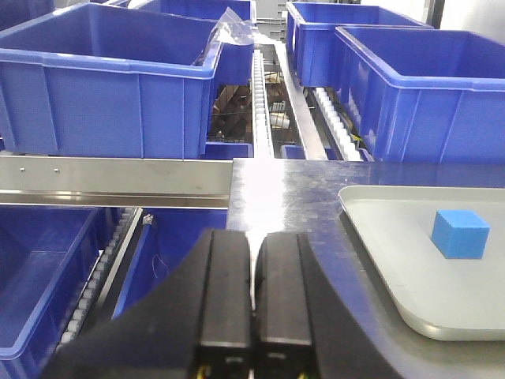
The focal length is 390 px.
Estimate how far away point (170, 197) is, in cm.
67.7
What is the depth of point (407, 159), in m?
0.647
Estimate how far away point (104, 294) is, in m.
1.189
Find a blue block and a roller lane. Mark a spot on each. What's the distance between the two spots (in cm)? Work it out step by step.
Blue block: pixel (461, 232), depth ≈ 36.7 cm
Roller lane: pixel (261, 95), depth ≈ 100.3 cm
Gap across the image ≈ 29.9 cm
Depth gap = 100.3 - 36.7 = 63.6 cm
Total distance = √(gap across the image² + depth gap²) = √(29.9² + 63.6²) = 70.3 cm
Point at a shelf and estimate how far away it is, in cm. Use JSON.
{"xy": [118, 180], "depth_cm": 65.0}
